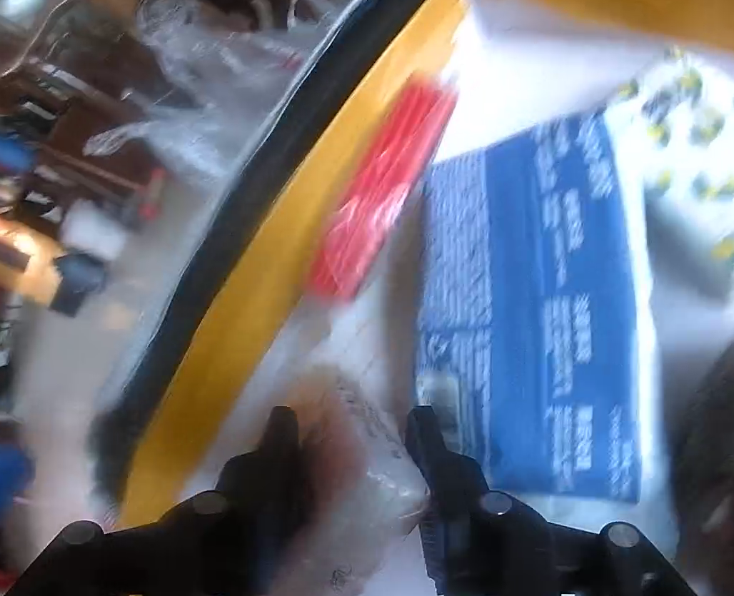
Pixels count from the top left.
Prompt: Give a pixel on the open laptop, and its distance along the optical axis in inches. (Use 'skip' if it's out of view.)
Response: skip

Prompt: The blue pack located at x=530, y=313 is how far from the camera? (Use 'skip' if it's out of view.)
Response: 3.7 in

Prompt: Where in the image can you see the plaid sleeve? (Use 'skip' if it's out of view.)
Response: skip

